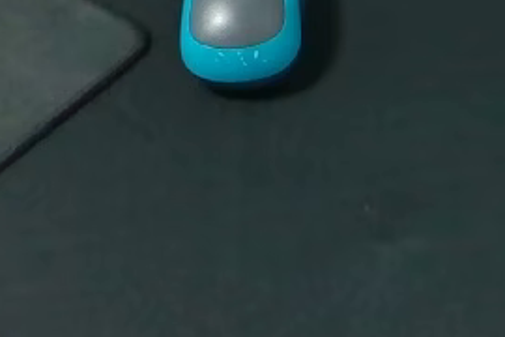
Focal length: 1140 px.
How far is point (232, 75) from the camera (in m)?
0.494
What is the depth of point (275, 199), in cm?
46.4
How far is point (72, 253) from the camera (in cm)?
45.4
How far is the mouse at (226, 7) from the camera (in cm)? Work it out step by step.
True size ~ 5.5 cm
Edges: (183, 1), (302, 20)
Size in the image = sqrt((302 - 183)**2 + (20 - 1)**2) = 121 px
Distance = focal length * true size / size in the image = 1140 * 5.5 / 121 = 51.8 cm
